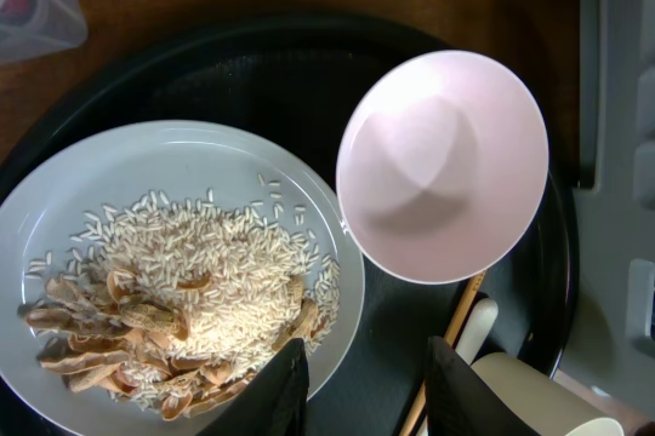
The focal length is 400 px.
1. For someone being photographed and looking back at this camera, is the pinkish bowl located at (443, 162) on their left or right?
left
2. Going by the picture, should the pinkish bowl located at (443, 162) be shifted left or right to make it less off-centre?
left
3. If the camera had to face the white plate located at (181, 158) squarely, which way would it rotate, left or right?
left
4. From the middle of the image, which direction, right or left, should a sideways sweep go so that it meets the white plate located at (181, 158) on its way to the border?
left
